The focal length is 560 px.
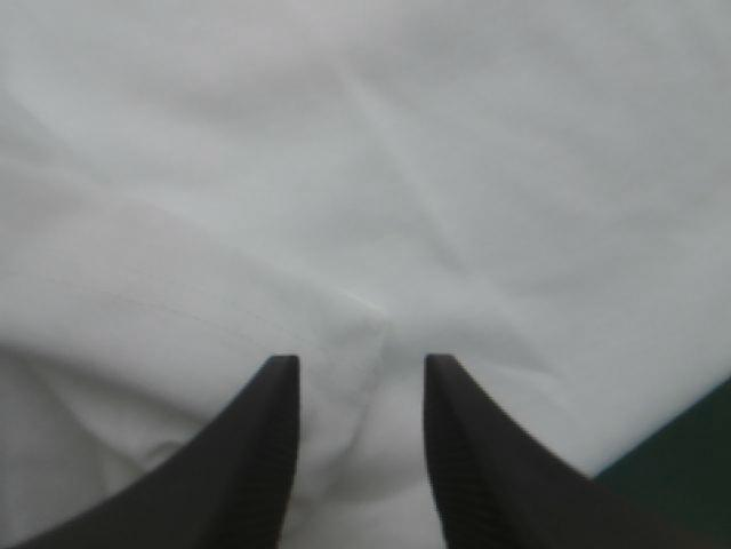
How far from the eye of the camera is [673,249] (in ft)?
0.548

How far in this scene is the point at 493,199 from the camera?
0.154m

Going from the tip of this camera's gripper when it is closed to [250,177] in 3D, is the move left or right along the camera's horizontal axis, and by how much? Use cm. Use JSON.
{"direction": "left", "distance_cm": 3.0}

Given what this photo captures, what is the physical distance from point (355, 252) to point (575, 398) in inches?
3.21

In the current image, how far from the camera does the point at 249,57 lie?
140mm

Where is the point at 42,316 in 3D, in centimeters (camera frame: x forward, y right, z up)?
(13.4, -7.5, -1.6)

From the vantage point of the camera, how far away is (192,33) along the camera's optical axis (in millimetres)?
137

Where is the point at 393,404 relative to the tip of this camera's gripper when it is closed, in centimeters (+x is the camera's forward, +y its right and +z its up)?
(3.8, 0.8, -1.3)

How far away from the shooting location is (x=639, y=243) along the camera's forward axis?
0.165 meters

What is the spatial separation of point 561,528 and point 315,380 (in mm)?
94

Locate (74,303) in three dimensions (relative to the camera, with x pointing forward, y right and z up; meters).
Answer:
(0.137, -0.069, -0.014)

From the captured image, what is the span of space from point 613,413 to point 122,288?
14.6 centimetres

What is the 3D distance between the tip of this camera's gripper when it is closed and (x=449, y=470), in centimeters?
2.9

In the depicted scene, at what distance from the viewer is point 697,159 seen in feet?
0.544

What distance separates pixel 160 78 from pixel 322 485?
0.112 meters

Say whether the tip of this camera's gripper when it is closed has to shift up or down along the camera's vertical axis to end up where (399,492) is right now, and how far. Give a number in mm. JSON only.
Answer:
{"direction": "down", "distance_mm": 38}

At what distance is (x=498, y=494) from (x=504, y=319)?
95mm

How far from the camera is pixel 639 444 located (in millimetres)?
171

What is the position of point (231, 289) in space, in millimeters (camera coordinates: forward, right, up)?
(145, -33, -11)

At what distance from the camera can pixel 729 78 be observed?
0.165 meters

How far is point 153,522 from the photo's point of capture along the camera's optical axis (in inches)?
2.45

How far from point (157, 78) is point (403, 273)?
7.9 centimetres
